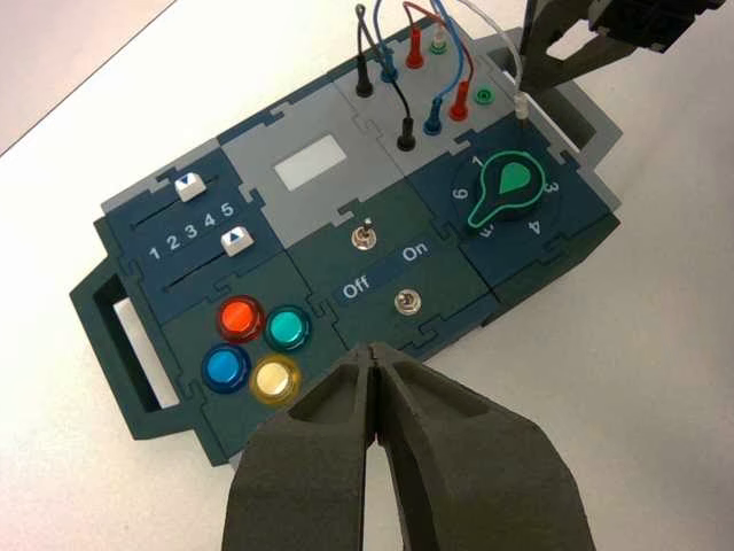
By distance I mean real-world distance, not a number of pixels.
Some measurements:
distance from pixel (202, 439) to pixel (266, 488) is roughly 10.4 inches
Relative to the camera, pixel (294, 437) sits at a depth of 3.2 inches.
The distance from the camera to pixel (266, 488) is 2.8 inches.
